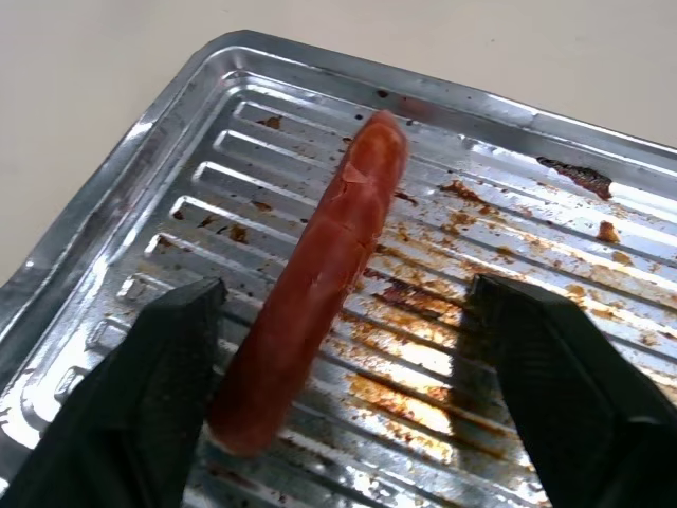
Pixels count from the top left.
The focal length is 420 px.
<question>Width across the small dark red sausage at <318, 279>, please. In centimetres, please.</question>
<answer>About 1.7 centimetres, judging by the image.</answer>
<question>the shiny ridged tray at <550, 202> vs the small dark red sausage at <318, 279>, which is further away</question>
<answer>the shiny ridged tray</answer>
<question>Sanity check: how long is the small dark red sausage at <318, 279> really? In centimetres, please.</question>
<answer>Approximately 9.5 centimetres.</answer>
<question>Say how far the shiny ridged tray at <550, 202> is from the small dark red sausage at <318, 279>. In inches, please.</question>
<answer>Roughly 3.0 inches.</answer>
